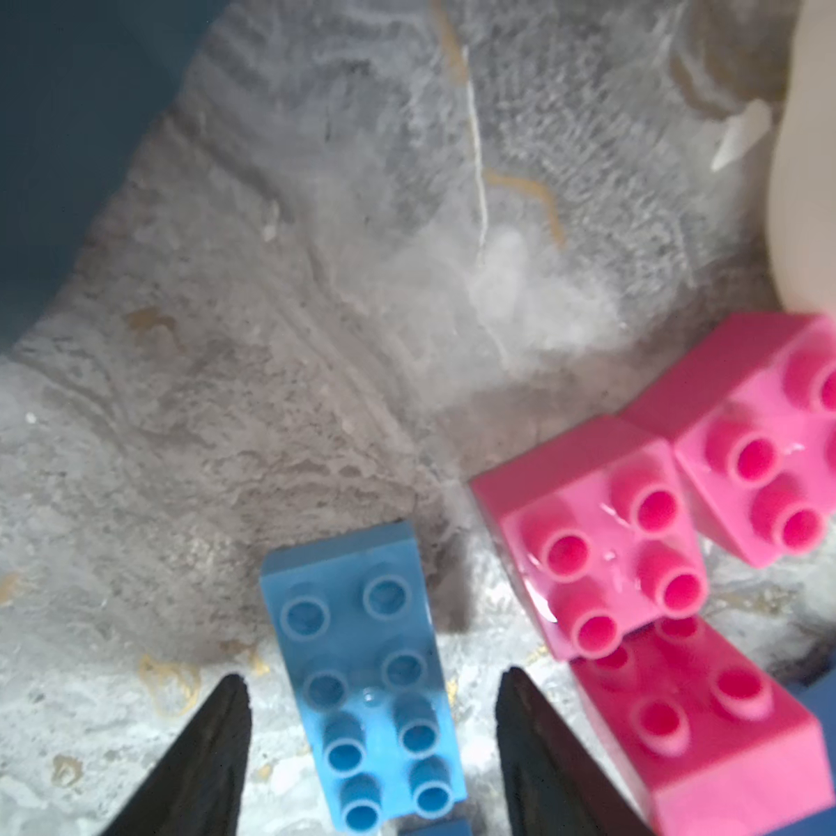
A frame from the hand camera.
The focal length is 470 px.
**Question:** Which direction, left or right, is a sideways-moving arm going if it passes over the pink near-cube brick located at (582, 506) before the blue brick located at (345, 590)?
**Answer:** left

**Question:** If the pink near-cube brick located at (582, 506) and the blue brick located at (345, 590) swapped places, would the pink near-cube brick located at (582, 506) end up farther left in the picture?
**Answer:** yes

